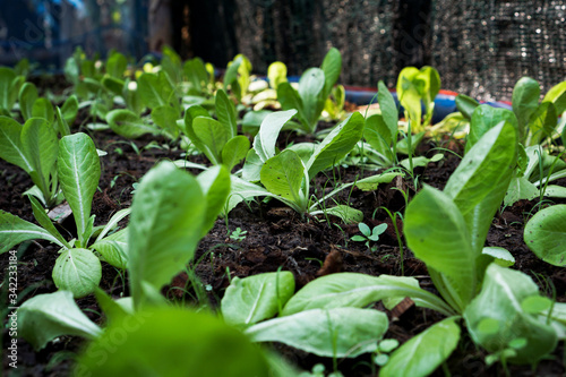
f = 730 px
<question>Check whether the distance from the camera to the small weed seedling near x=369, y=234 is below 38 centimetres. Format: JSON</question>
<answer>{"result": false}</answer>
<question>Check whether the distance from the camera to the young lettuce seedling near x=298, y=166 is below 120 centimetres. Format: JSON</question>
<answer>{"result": true}</answer>
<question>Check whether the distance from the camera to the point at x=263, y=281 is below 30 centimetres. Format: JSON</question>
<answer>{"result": false}</answer>
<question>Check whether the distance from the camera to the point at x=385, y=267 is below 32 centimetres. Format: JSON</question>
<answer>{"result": false}</answer>
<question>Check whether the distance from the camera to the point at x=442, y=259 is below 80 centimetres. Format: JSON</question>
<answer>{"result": true}</answer>
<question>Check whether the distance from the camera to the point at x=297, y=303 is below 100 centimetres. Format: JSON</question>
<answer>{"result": true}</answer>
